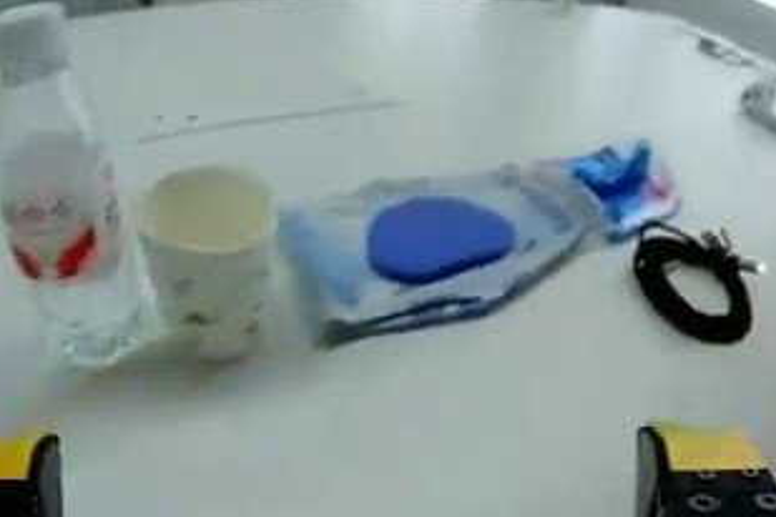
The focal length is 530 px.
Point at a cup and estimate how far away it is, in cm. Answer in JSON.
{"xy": [207, 259], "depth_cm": 21.7}
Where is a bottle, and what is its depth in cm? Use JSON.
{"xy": [61, 222], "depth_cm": 20.0}
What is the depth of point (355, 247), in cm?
33.6
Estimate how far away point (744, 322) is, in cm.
29.0
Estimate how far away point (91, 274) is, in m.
0.219
